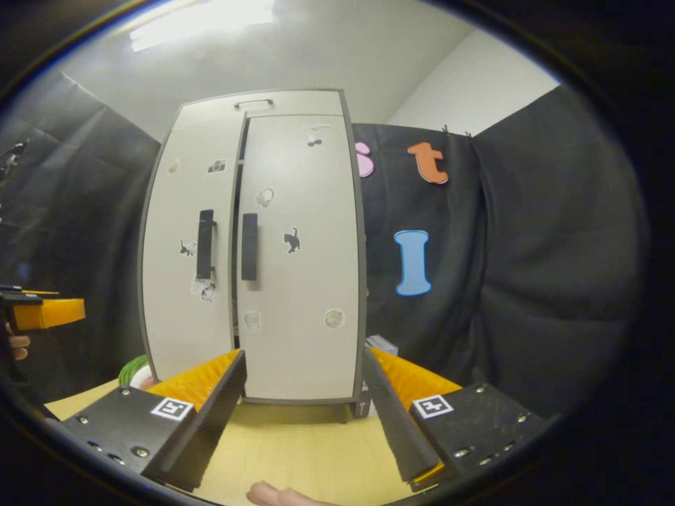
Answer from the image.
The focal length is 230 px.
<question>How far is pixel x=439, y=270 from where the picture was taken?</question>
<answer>98.9 centimeters</answer>
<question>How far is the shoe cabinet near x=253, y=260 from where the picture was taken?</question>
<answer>41.9 centimeters</answer>
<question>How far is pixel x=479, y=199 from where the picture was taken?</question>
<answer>101.1 centimeters</answer>
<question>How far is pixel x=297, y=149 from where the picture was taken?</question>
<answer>47.2 centimeters</answer>
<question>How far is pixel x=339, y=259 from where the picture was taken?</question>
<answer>44.4 centimeters</answer>
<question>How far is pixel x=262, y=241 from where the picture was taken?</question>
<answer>43.6 centimeters</answer>
